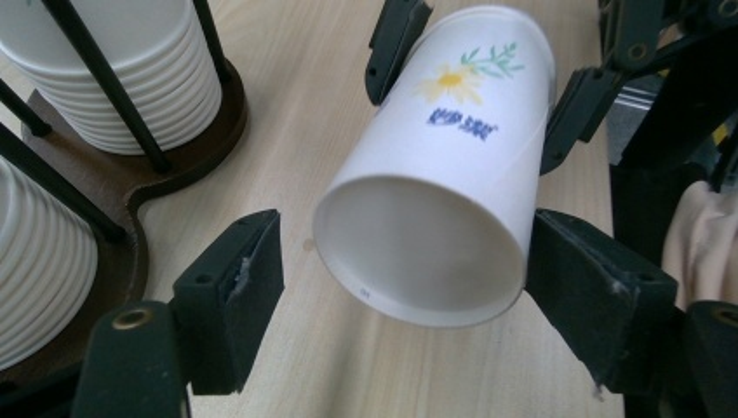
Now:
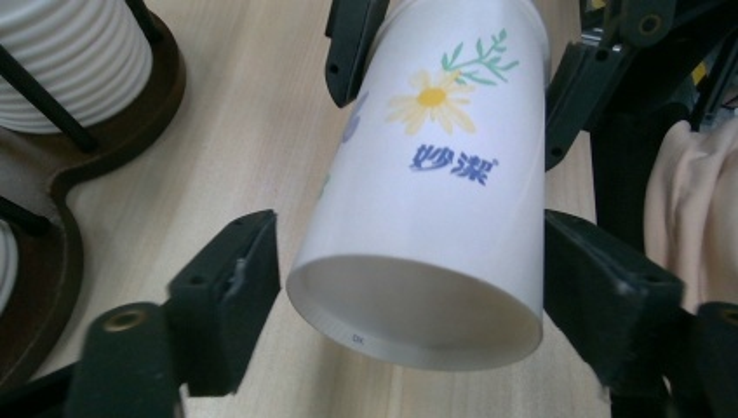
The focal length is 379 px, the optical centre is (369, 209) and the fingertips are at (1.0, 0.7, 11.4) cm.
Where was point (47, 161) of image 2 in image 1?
[128, 178]
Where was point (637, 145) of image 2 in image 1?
[656, 201]
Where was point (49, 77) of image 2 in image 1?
[145, 108]
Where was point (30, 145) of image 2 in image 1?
[115, 164]
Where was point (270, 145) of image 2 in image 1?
[317, 178]
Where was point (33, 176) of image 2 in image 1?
[115, 191]
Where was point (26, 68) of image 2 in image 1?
[130, 100]
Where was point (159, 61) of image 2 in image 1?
[227, 99]
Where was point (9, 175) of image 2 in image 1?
[95, 188]
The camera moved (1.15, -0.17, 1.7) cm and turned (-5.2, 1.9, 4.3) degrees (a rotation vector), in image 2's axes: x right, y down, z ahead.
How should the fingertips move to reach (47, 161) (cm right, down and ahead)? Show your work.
Same point in image 1: (128, 178)
Lens distortion: small
With the camera's turn undone = (128, 178) rotated by (5.2, -1.9, -4.3) degrees = (105, 161)
Shift in x = 105 - 47 = 58 px
Pixels from centre = 105 - 369 = -264 px
Depth = (focal length · move right - pixels from centre · move ahead) / shift = (379 · 1.15 - (-264) · 1.7) / 58 = (435.85 - (-448.8)) / 58 = 884.65 / 58 = 15.3 cm
Right of the camera = (x - centre x) · depth / focal length = (47 - 369) · 15.3 / 379 = -13.0 cm
Down from the camera = (y - centre y) · depth / focal length = (161 - 209) · 15.3 / 379 = -1.9 cm
From the fingertips = (right, down, depth) - fingertips = (-13.0, -1.9, 15.3) - (1.0, 0.7, 11.4) = (-14.0, -2.6, 3.9) cm
If I closed now, would that point be between the fingertips? no
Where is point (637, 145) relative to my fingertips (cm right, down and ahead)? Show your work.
Same point in image 1: (656, 201)
Lens distortion: small
With the camera's turn undone = (656, 201) rotated by (5.2, -1.9, -4.3) degrees = (636, 146)
Shift in x = 636 - 637 = -1 px, too small to triangulate
Estimated depth ≈ 27.4 cm
Right of the camera ≈ 19.6 cm
Down from the camera ≈ -4.7 cm
From the fingertips = (right, down, depth) - fingertips = (19.6, -4.7, 27.4) - (1.0, 0.7, 11.4) = (18.6, -5.4, 16.0) cm
If I closed now, would that point be between the fingertips? no
